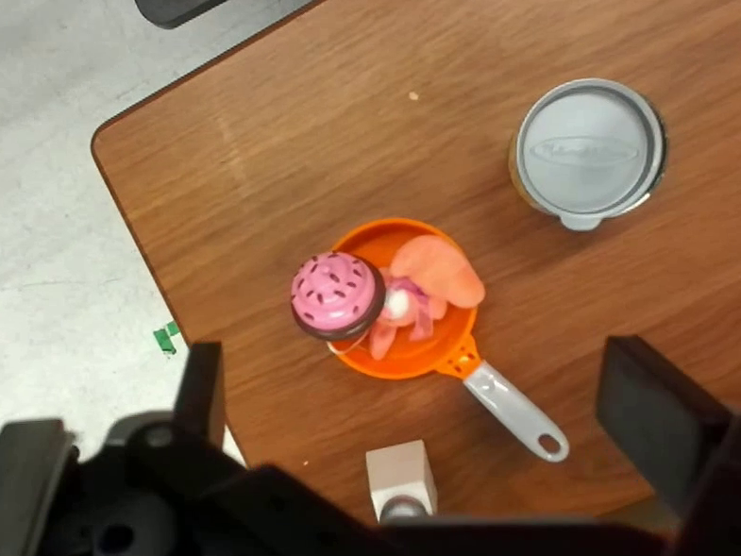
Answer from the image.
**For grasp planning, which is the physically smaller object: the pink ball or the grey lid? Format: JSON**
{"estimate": "pink ball"}

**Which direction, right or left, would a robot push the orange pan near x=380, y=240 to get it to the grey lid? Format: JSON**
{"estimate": "right"}

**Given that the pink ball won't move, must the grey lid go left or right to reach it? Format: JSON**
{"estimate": "left"}

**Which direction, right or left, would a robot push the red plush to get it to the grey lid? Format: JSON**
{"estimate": "right"}

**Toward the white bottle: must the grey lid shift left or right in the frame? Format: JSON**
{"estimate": "left"}

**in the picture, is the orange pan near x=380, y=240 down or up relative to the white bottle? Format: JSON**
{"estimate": "up"}

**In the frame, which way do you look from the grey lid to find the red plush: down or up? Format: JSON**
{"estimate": "down"}

